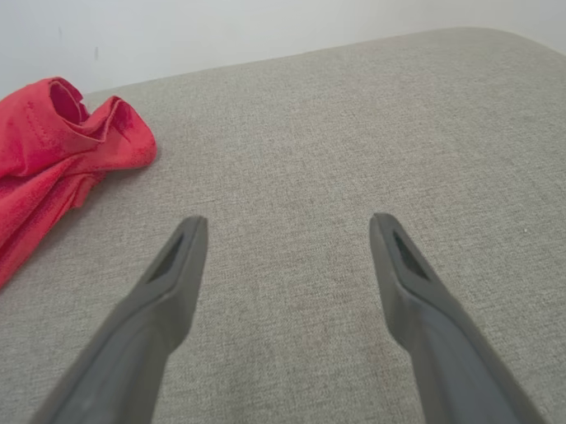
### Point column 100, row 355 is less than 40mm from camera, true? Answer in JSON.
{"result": false}

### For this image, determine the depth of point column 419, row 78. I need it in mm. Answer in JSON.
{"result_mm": 324}

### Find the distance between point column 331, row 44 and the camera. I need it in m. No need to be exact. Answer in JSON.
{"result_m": 0.58}

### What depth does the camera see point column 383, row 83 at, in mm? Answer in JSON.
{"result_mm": 323}

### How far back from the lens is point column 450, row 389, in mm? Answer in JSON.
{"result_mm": 64}

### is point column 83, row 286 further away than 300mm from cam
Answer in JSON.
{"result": false}

